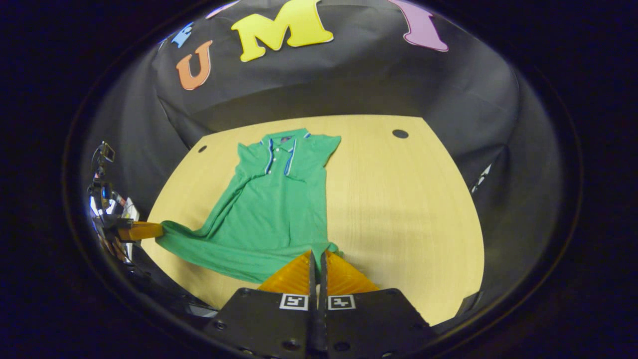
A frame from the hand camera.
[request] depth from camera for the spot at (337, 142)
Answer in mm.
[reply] Somewhere near 445 mm.
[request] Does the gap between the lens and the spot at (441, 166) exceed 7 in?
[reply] Yep.
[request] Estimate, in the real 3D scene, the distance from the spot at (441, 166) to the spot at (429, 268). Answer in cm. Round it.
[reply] Straight line: 30 cm.
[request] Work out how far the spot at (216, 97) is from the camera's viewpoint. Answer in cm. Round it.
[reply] Approximately 48 cm.
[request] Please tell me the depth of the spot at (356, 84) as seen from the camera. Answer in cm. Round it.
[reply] It's about 41 cm away.
